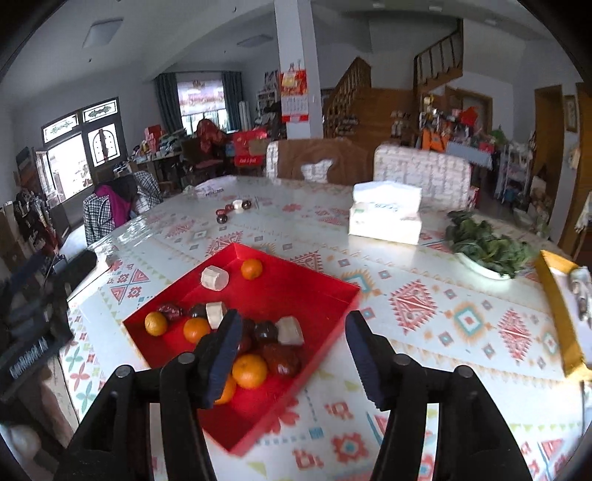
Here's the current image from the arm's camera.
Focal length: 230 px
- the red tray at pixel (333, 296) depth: 30.3 cm.
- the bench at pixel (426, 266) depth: 34.1 cm.
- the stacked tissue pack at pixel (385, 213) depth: 39.0 cm.
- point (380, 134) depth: 298.0 cm.
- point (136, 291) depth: 34.8 cm.
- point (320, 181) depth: 92.7 cm.
